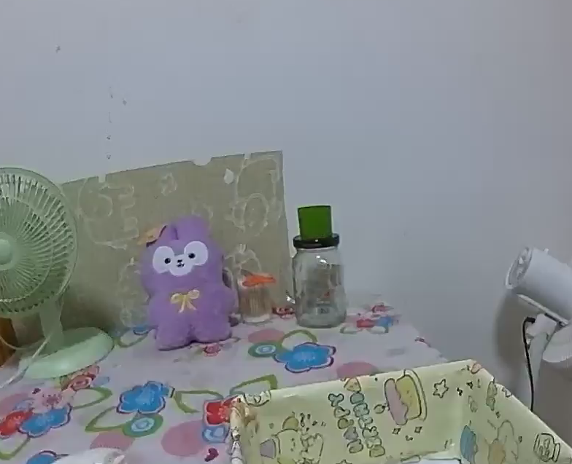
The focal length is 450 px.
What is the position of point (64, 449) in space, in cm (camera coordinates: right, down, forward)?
(-25.2, 22.5, 41.2)

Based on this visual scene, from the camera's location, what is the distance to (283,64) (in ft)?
2.560

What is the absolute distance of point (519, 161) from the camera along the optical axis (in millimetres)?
856

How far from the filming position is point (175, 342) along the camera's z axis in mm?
670

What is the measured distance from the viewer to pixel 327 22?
0.777 m

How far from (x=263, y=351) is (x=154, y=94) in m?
0.488

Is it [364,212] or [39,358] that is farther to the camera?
[364,212]

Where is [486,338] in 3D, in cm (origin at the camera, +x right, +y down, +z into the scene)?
(44.3, 22.0, 90.4)

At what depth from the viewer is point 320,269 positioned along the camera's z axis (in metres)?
0.691

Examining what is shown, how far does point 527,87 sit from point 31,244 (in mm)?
957

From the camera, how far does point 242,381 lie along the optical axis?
0.542 m

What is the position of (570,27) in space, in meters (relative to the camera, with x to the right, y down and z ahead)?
(0.632, -0.529, 0.824)

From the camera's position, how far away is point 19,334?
0.775 meters

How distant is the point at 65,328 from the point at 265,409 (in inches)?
25.08

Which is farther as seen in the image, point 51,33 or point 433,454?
point 51,33

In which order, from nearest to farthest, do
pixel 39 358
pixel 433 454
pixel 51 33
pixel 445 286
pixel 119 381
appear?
pixel 433 454
pixel 119 381
pixel 39 358
pixel 51 33
pixel 445 286

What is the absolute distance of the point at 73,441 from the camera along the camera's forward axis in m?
0.429

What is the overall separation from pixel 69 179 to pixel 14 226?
234mm

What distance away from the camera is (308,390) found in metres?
0.313

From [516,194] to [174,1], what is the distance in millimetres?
773

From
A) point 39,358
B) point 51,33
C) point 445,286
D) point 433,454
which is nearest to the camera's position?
point 433,454

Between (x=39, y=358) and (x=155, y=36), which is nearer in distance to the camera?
(x=39, y=358)

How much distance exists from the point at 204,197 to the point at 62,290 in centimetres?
30.1
